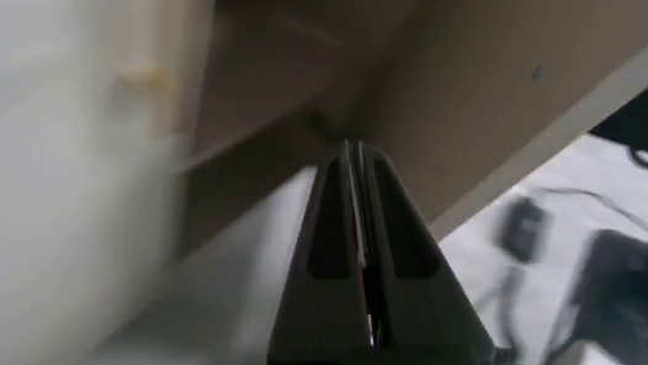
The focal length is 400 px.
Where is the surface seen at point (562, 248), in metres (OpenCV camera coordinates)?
(0.655, 0.181, 1.101)

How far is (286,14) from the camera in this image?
0.604 metres

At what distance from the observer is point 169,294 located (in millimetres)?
683

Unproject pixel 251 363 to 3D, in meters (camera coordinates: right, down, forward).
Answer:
(-0.122, 0.306, 0.685)

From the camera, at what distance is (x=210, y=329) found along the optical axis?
2.249ft

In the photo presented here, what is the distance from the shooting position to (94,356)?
0.596 meters

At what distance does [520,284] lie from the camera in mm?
1037

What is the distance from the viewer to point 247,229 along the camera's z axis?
0.802 meters

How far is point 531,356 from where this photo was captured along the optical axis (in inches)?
36.24

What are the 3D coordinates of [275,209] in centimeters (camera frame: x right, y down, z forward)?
(-10.3, 5.6, 85.7)

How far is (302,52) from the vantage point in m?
0.577

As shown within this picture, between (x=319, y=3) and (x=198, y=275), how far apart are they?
1.636 feet

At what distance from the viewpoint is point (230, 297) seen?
726mm
